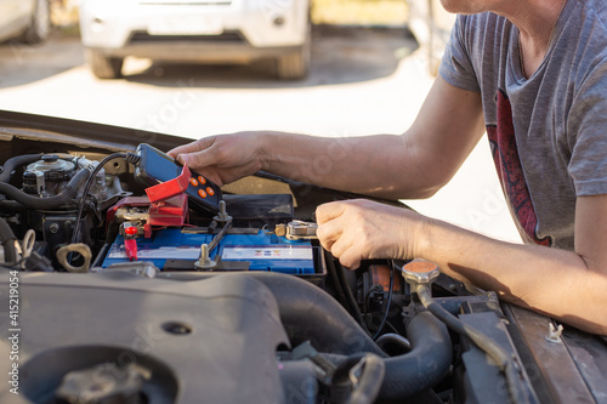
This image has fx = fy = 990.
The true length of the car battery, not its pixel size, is 0.8 feet.
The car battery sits 4.0 feet from the camera.
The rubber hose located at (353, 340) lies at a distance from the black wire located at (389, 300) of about 0.5 feet.
